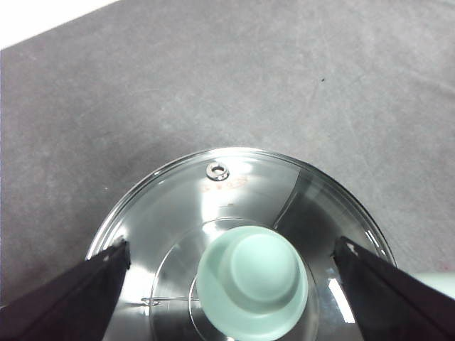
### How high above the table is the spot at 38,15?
0.8 in

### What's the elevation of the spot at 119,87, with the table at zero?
0.0 in

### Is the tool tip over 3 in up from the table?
yes

